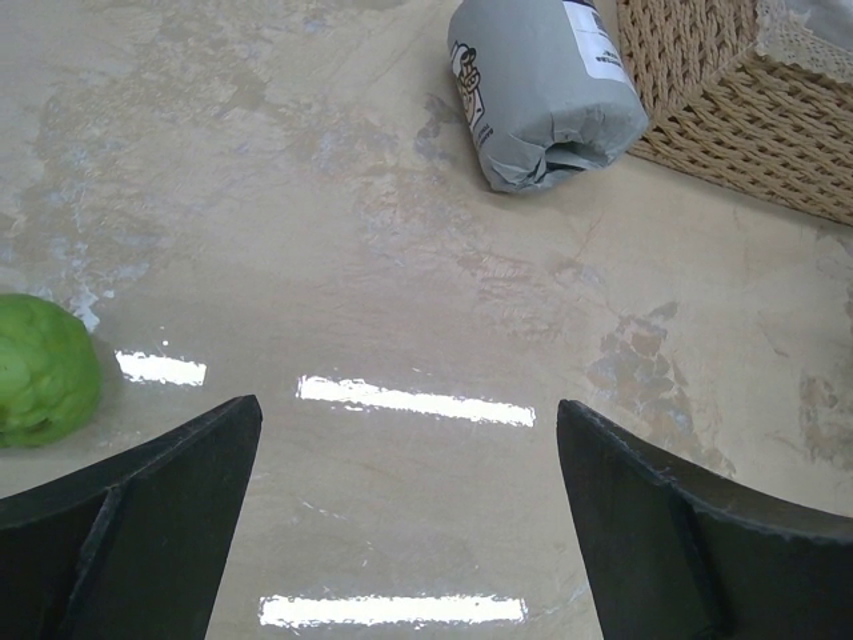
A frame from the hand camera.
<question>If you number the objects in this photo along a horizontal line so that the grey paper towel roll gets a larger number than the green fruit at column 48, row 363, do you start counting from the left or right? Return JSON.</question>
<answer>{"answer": "left"}</answer>
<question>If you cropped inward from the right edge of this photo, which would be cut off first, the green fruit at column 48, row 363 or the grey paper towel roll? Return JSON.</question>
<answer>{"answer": "the grey paper towel roll"}</answer>
